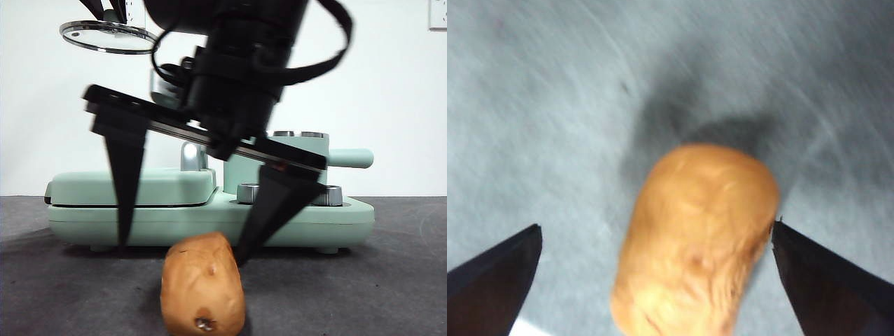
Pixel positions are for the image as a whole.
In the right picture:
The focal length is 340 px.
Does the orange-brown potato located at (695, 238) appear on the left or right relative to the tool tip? right
